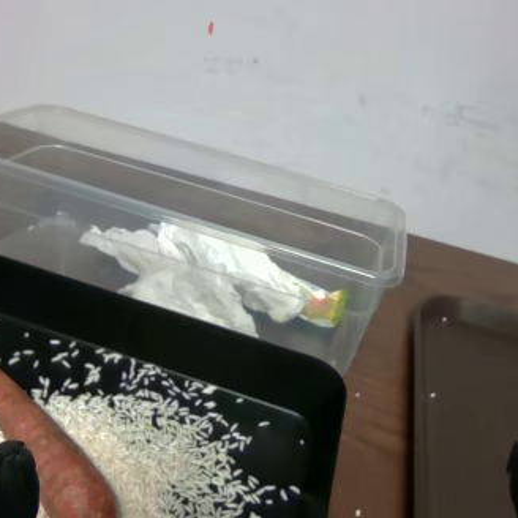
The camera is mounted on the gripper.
> How far away along the pointing direction is the carrot seen at column 79, row 499 from the gripper fingertips? (in m)
0.087
> Which way should I jog the tool to line it up with the carrot seen at column 79, row 499, left or right?
left
> What up/down adjustment of the end effector, in its own frame, centers it on the carrot seen at column 79, row 499? (in m)
down by 0.110
